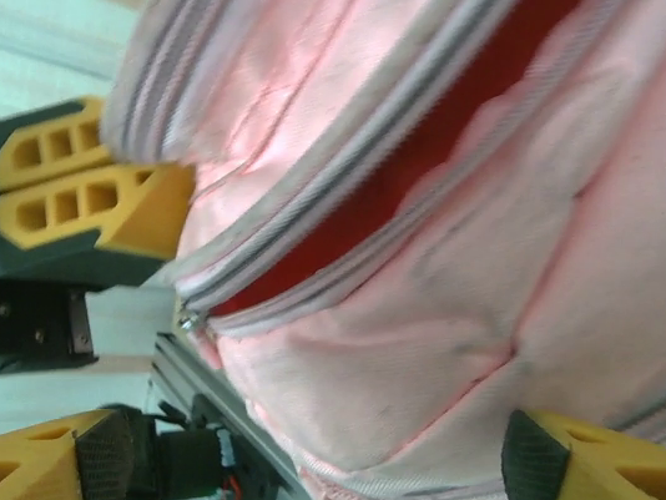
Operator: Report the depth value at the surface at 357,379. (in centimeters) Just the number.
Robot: 10.5
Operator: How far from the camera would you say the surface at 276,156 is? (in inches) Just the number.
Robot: 4.1
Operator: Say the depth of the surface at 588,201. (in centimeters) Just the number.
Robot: 8.7
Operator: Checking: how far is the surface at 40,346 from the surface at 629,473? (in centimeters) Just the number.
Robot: 16.9
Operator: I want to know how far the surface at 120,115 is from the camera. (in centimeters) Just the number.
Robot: 11.4
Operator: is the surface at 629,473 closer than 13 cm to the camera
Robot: Yep
